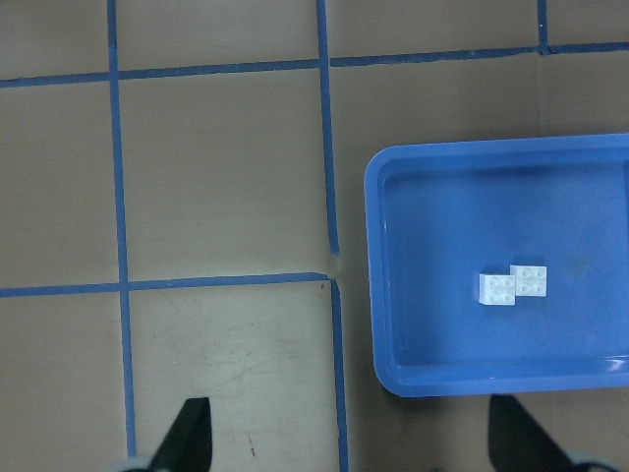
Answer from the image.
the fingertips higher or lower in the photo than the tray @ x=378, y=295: lower
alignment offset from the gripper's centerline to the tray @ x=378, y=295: right by 5.3 centimeters, then down by 3.8 centimeters
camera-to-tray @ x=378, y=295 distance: 48.4 centimeters
